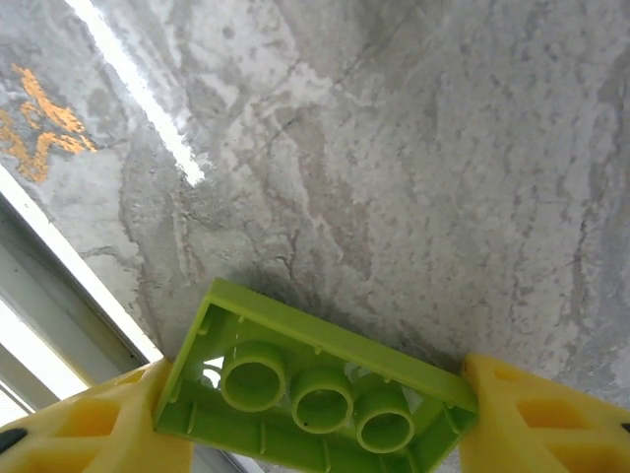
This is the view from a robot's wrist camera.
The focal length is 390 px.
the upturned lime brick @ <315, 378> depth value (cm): 7.8
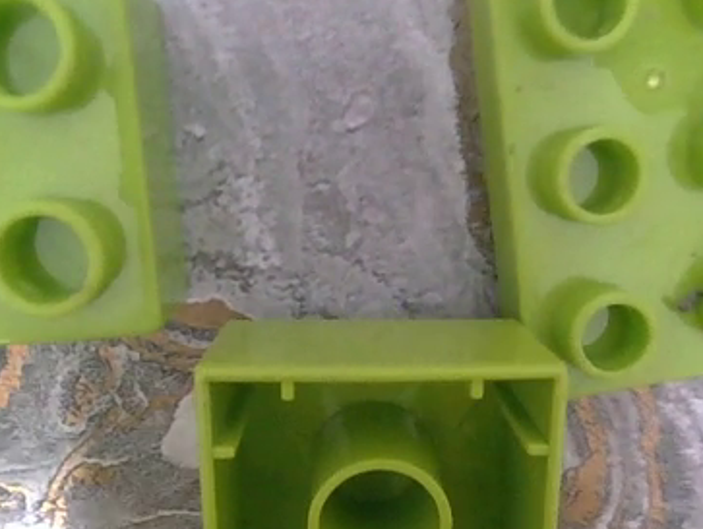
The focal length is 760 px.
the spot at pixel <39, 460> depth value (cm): 8.8
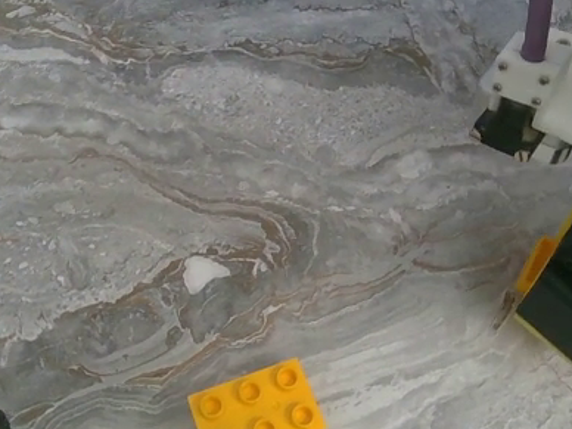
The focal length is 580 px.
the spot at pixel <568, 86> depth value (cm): 19.9
